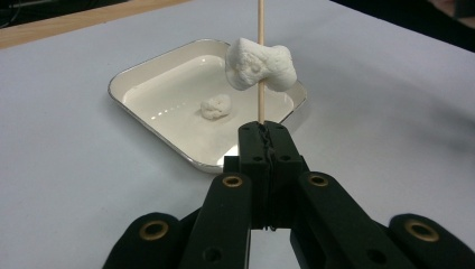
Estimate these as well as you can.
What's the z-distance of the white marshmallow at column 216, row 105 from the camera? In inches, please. 8.8 inches
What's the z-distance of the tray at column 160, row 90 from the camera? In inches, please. 9.8 inches
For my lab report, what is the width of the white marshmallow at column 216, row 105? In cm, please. 2.0 centimetres
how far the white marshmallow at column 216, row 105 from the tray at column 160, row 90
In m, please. 0.068 metres
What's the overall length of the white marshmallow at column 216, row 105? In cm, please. 2.8 centimetres
